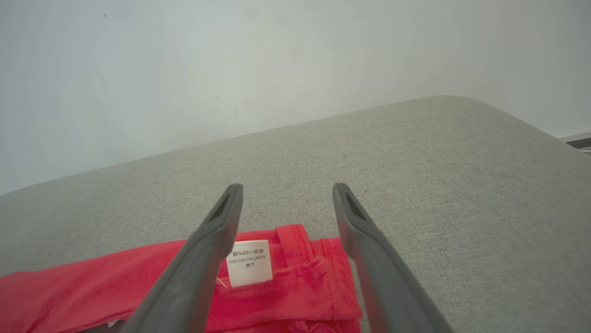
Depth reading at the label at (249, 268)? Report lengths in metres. 0.136m
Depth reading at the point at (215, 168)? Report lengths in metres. 0.310m
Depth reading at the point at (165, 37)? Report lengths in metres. 0.437m
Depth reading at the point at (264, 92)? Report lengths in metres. 0.507m
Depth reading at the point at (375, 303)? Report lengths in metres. 0.061m
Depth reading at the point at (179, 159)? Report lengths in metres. 0.361m
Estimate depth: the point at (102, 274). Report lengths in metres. 0.174m
